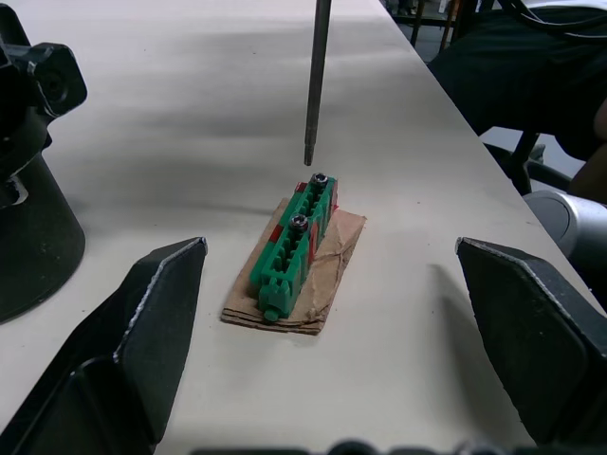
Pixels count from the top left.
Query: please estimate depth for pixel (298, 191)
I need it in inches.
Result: 4.6 in
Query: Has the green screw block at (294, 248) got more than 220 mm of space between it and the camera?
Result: no
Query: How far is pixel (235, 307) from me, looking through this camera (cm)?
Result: 10.1 cm
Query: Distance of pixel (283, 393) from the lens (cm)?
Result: 8.9 cm
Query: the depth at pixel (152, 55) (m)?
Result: 0.259 m
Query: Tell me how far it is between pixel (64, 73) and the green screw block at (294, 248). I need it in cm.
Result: 6.5 cm
